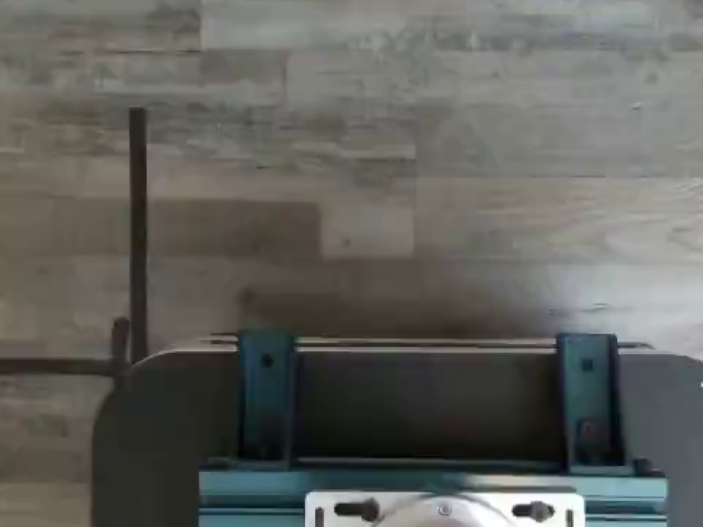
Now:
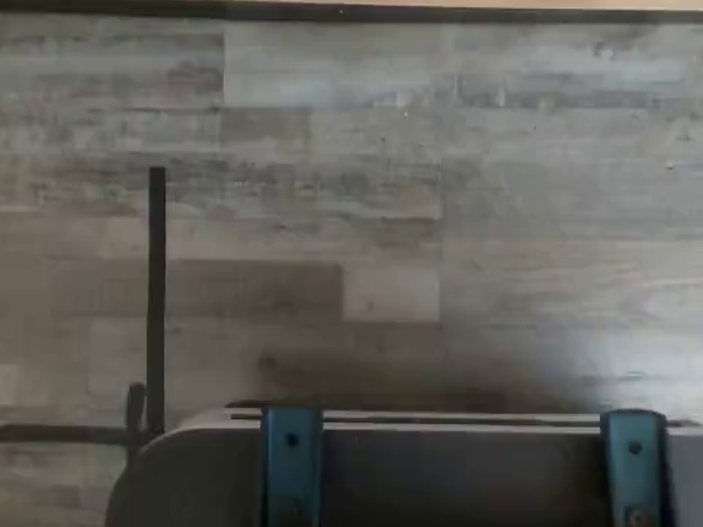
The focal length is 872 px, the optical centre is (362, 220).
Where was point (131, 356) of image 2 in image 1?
[115, 292]
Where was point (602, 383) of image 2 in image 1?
[567, 315]
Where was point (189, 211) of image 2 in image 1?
[169, 151]
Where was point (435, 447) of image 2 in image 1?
[401, 368]
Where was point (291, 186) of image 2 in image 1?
[268, 127]
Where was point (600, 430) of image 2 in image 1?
[555, 350]
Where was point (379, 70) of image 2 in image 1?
[355, 12]
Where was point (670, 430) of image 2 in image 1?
[621, 350]
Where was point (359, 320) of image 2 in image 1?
[336, 256]
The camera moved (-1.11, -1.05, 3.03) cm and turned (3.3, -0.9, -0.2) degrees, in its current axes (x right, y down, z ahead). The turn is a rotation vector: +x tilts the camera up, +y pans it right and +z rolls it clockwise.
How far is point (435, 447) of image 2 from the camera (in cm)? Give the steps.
Same point in image 1: (401, 368)
Lens distortion: small
Without the rotation = (401, 368) rotated by (-3.3, 0.9, 0.2) degrees = (415, 421)
Disparity in y = 421 - 447 = -26 px
Pixels from centre = 421 - 220 = 201 px
Depth = (focal length × move down - pixels from centre × move ahead) / disparity = (872 × (-1.05) - 201 × 3.03) / (-26) = (-915.6 - 609.03) / (-26) = -1524.63 / (-26) = 58.6 cm
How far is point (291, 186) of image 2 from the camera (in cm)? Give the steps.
Same point in image 1: (268, 127)
Lens distortion: small
Without the rotation = (268, 127) rotated by (-3.3, 0.9, 0.2) degrees = (282, 177)
Disparity in x = 282 - 291 = -9 px, too small to triangulate
Depth by eye ≈ 96.8 cm
